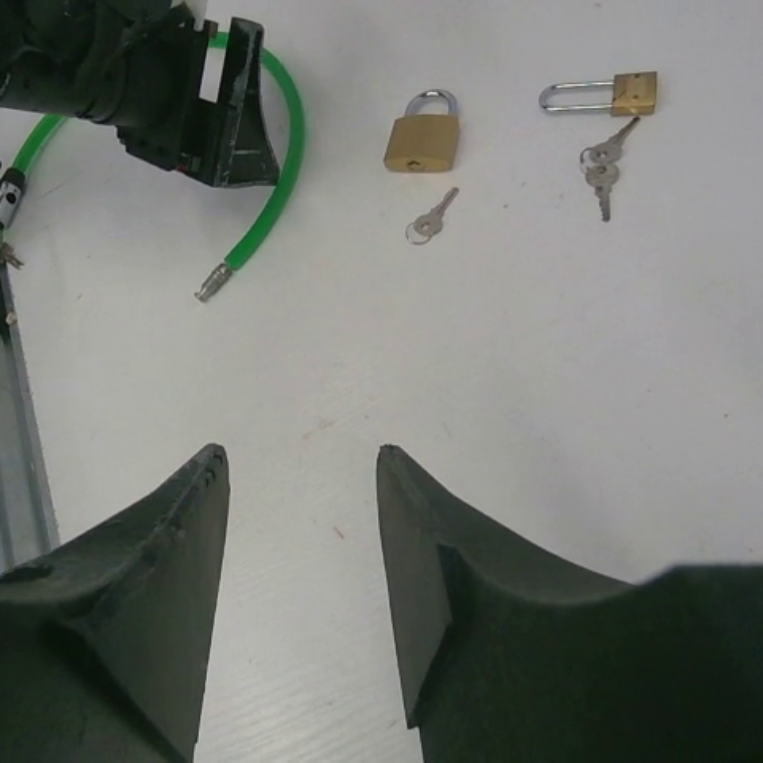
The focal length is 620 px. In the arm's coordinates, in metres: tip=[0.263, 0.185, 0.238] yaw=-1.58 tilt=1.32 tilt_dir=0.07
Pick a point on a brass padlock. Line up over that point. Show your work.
Brass padlock: at (425, 139)
Where the gripper would land: (428, 574)
Error right in the image ≈ 0.024 m
Error up in the image ≈ 0.296 m
Image right, in the arm's axes = (cos(yaw), sin(yaw)) = (cos(-1.58), sin(-1.58)) = (-0.009, -1.000)
Image up, in the arm's axes = (-sin(yaw), cos(yaw)) = (1.000, -0.009)
Move = error right · image right + error up · image up = 0.024 · (-0.009, -1.000) + 0.296 · (1.000, -0.009) = (0.296, -0.027) m
Goal = tip + move = (0.263, 0.185) + (0.296, -0.027) = (0.559, 0.158) m
Length of the move = √(0.296² + (-0.027)²) = 0.297 m
Already lined up (within 0.02 m)? 0.297 ≥ 0.02, so no
